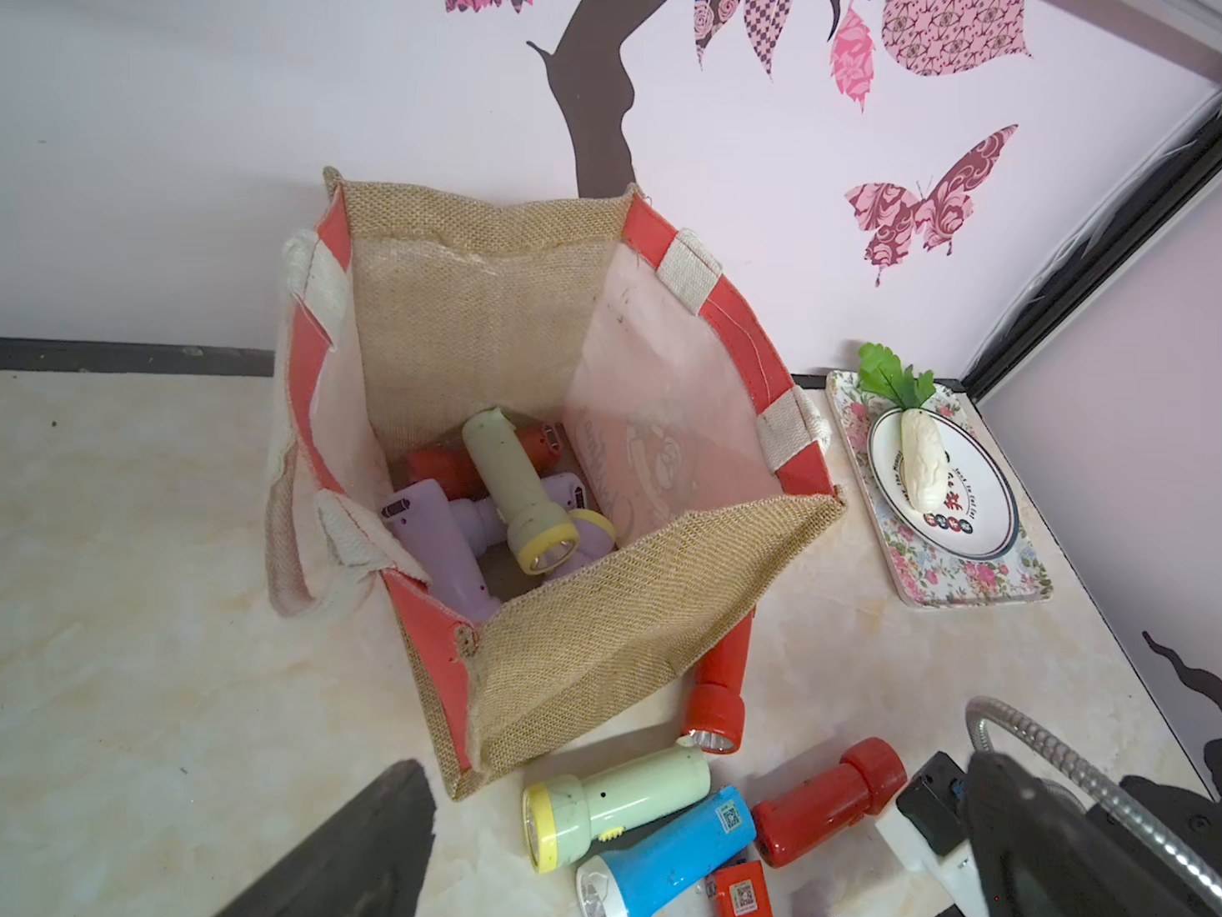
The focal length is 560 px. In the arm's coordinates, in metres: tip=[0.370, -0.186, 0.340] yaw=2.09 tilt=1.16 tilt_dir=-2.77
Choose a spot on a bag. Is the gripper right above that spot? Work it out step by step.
Bag: at (556, 310)
Where the gripper would land: (519, 907)
Gap right in the image ≈ -0.047 m (measured in the arm's xy plane; from this camera angle, the point appears right of the landing spot)
Gap up in the image ≈ 0.306 m
Image right, in the arm's axes = (cos(yaw), sin(yaw)) = (cos(2.09), sin(2.09)) = (-0.496, 0.868)
Image up, in the arm's axes = (-sin(yaw), cos(yaw)) = (-0.868, -0.496)
Move = gap right × image right + gap up × image up = -0.047 × (-0.496, 0.868) + 0.306 × (-0.868, -0.496) = (-0.242, -0.193) m
Target = tip + move = (0.370, -0.186) + (-0.242, -0.193) = (0.128, -0.379) m
Length of the move = √((-0.242)² + (-0.193)²) = 0.310 m
Lined up (within 0.02 m)? 0.310 ≥ 0.02, so no
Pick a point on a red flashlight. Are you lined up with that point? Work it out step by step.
Red flashlight: at (795, 821)
Where the gripper would land: (519, 907)
Gap right in the image ≈ 0.175 m
Gap up in the image ≈ 0.046 m
Image right, in the arm's axes = (cos(yaw), sin(yaw)) = (cos(2.09), sin(2.09)) = (-0.496, 0.868)
Image up, in the arm's axes = (-sin(yaw), cos(yaw)) = (-0.868, -0.496)
Move = gap right × image right + gap up × image up = 0.175 × (-0.496, 0.868) + 0.046 × (-0.868, -0.496) = (-0.127, 0.129) m
Target = tip + move = (0.370, -0.186) + (-0.127, 0.129) = (0.243, -0.057) m
Length of the move = √((-0.127)² + 0.129²) = 0.181 m
Lined up (within 0.02 m)? 0.181 ≥ 0.02, so no
